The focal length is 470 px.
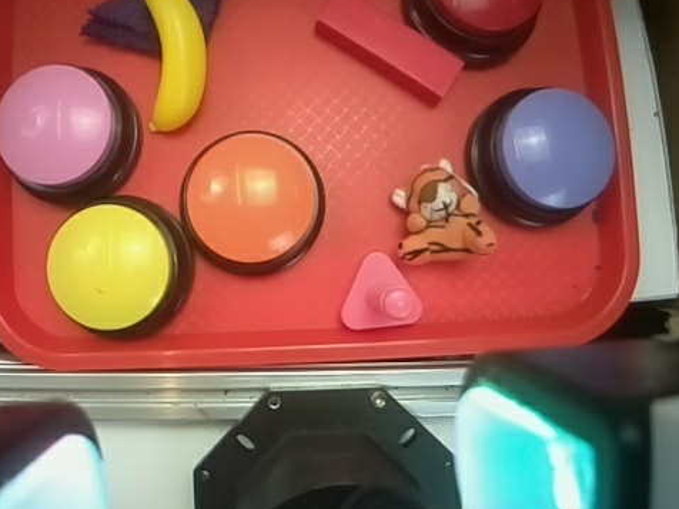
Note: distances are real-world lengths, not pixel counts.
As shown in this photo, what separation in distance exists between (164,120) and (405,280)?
0.568 feet

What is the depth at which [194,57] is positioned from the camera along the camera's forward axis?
262mm

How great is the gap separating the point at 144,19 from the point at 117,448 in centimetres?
26.3

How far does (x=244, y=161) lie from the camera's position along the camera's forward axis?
10.15 inches

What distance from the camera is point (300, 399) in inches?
10.54

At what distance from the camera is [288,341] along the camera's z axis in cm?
27.7

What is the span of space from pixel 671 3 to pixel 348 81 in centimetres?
23.2

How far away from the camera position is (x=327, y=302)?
28.6 centimetres

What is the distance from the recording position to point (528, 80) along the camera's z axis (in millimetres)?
313

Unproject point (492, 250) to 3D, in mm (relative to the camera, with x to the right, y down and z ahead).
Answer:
(86, -2, 273)

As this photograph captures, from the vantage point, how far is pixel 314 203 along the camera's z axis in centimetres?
26.9

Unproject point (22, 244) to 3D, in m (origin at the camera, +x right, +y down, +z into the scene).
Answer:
(-0.195, -0.007, 0.267)

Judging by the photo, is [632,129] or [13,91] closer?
[13,91]

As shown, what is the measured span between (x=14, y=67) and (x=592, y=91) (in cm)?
37.5

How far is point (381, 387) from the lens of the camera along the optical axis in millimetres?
281

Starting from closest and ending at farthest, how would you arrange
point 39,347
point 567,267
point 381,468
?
point 381,468, point 39,347, point 567,267

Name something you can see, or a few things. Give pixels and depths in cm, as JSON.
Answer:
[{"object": "red tray", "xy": [278, 334], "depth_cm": 28.0}, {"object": "small tiger plush", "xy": [438, 211], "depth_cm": 27.1}, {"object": "pink peg", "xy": [381, 298], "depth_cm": 25.9}, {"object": "toy banana", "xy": [177, 52], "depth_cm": 25.8}, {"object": "orange button", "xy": [251, 200], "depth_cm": 25.8}, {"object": "red block", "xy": [391, 43], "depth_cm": 29.0}]

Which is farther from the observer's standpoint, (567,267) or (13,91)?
(567,267)
